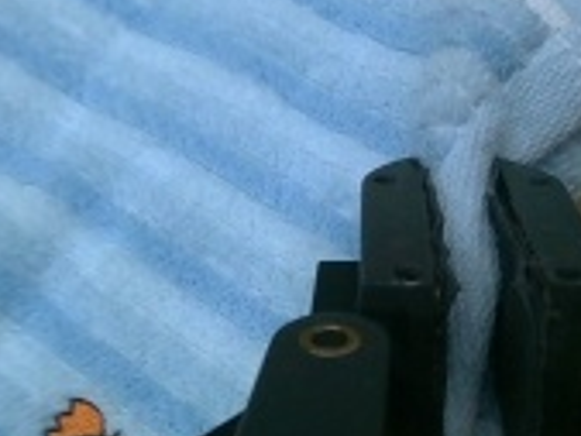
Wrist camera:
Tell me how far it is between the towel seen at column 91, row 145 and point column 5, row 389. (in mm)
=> 38 mm
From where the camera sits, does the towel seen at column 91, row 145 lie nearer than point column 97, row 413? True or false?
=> False
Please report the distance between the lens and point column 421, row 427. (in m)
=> 0.077 m
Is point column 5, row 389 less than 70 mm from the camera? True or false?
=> False
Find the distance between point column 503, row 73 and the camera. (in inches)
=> 3.9 in
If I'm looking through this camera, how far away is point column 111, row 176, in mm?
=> 113 mm
